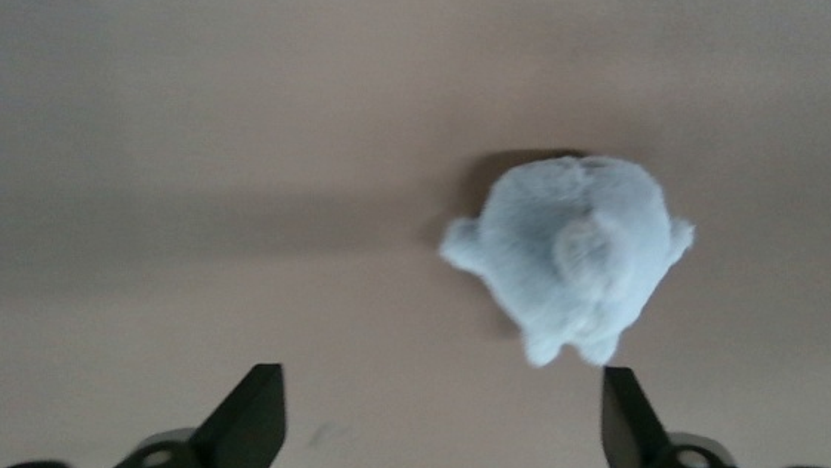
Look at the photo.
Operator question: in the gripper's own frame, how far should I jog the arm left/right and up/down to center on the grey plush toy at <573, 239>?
In the gripper frame, pointing the fingers straight at the grey plush toy at <573, 239> calls for a shift of 49 mm right and 34 mm up.

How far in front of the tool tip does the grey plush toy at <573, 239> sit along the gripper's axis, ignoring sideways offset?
The forward offset of the grey plush toy at <573, 239> from the gripper's fingertips along the approach axis is 73 mm.

